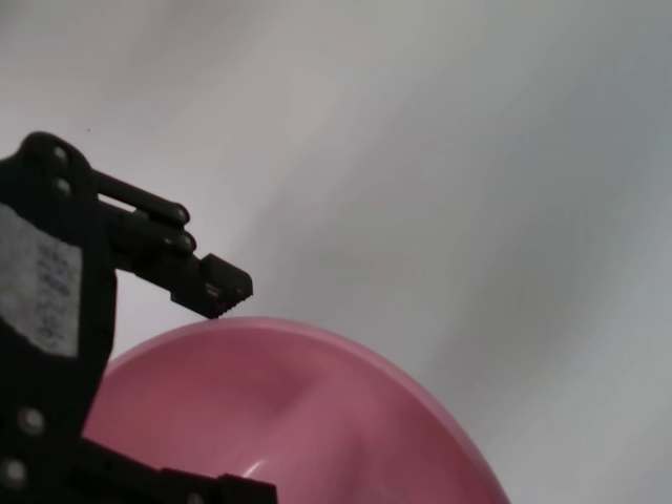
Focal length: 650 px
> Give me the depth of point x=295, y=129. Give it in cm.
approx. 20.0 cm
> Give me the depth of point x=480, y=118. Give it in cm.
approx. 18.2 cm
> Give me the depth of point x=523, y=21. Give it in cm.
approx. 18.1 cm
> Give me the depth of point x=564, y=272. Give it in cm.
approx. 17.2 cm
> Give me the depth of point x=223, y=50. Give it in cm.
approx. 21.0 cm
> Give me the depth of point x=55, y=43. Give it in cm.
approx. 23.0 cm
